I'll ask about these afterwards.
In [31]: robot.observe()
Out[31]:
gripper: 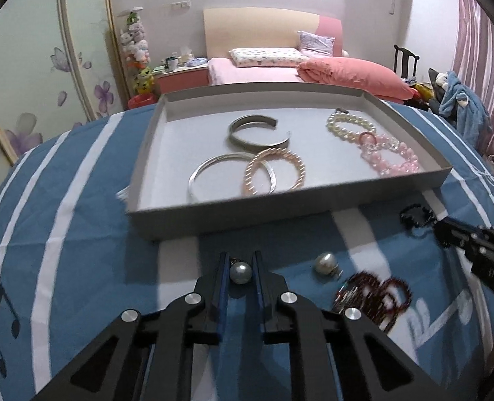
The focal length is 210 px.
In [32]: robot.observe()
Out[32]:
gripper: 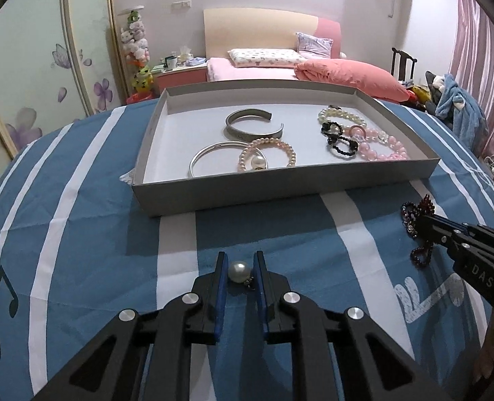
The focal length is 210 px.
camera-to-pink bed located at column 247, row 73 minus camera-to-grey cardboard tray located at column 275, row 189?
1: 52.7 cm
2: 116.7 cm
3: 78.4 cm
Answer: 2
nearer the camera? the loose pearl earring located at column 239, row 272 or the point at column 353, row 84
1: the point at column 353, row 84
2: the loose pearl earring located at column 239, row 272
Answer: 2
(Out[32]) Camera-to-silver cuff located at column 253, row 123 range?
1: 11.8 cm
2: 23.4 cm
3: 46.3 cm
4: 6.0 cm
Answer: 2
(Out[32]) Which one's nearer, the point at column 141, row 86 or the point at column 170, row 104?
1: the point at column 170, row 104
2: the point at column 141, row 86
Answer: 1
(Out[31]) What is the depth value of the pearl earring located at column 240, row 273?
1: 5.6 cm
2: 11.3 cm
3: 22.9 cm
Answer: 2
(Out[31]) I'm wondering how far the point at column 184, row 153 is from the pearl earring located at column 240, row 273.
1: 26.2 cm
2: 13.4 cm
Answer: 2
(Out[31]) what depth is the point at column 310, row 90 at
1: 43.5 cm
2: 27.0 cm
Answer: 2
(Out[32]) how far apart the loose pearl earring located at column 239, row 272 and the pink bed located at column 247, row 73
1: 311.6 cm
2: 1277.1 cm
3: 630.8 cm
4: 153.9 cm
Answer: 4
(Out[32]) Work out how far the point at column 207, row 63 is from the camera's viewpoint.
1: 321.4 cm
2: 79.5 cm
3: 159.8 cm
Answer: 3
